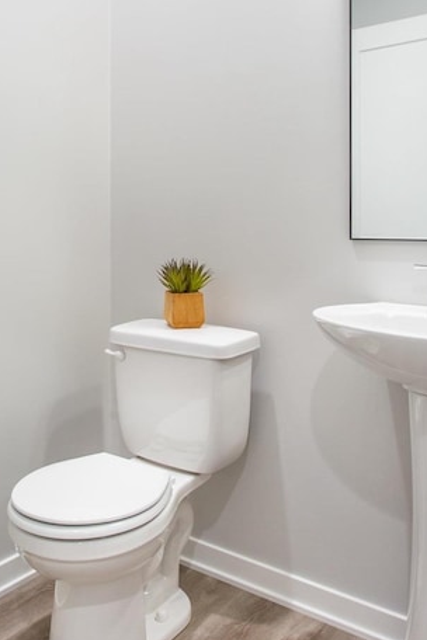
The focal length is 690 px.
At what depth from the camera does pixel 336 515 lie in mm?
2065

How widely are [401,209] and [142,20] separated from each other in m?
1.10

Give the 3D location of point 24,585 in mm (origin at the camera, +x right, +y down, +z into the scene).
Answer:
(-580, 795, 2173)

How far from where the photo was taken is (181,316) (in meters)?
2.08

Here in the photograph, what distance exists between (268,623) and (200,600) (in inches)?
8.5

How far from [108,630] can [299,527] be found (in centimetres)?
64

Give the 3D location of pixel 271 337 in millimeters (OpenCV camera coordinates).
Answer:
(167, 42, 2115)

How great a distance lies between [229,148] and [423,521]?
44.7 inches

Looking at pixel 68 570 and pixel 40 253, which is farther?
pixel 40 253

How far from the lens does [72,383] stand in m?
2.33

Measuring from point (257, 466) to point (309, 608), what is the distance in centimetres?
40

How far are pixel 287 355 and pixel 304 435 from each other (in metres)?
0.23

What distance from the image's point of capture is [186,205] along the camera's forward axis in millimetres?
2226

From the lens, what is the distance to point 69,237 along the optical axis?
2.25 meters

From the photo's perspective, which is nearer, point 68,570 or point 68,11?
point 68,570

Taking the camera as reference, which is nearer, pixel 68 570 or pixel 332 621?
pixel 68 570

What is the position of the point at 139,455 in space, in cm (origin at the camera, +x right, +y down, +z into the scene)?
(-22, 39, 210)

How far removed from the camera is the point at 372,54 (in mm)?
1822

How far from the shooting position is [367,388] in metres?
1.96

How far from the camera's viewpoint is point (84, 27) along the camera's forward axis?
7.27ft

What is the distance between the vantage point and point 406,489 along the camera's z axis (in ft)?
6.33
